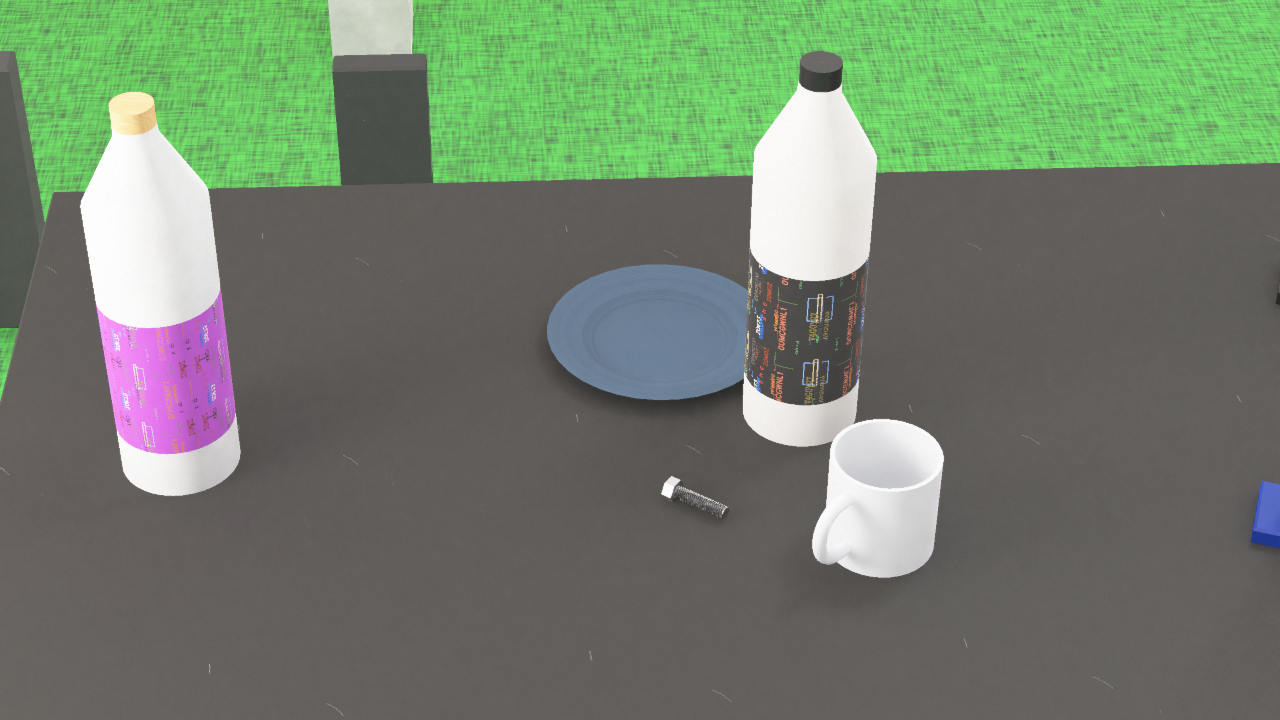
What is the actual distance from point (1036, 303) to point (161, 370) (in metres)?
0.722

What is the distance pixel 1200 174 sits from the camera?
2110mm

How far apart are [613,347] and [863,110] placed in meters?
1.906

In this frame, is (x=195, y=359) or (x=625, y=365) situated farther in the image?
(x=625, y=365)

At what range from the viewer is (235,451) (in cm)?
177.2

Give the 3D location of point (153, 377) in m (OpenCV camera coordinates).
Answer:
(-0.346, 0.012, 1.684)

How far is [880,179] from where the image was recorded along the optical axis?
82.64 inches

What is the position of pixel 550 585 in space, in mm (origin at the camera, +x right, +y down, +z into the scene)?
(-63, 160, 1679)

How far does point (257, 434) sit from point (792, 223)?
44.7 centimetres

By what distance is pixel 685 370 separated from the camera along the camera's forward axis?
73.66 inches

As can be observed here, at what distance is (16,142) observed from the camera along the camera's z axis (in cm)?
306.9

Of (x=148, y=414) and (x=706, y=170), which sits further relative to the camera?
(x=706, y=170)

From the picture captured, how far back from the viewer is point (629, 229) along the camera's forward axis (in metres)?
2.033

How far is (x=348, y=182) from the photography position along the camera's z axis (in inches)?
127.41

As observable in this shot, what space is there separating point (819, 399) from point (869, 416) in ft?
0.236

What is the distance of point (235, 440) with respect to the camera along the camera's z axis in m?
1.769

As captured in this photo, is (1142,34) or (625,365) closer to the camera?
(625,365)
